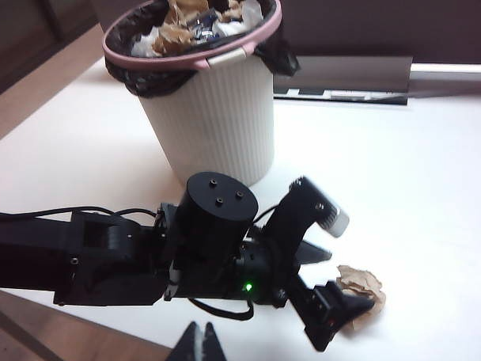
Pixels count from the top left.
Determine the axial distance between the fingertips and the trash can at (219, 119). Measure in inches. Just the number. 15.9
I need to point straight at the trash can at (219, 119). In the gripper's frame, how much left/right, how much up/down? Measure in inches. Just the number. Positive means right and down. [-0.7, 3.7]
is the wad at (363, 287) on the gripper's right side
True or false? True.
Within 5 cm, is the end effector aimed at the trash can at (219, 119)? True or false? False.
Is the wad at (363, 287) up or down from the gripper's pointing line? down
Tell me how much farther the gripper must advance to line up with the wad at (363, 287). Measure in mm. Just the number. 241
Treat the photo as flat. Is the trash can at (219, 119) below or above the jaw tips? Above.
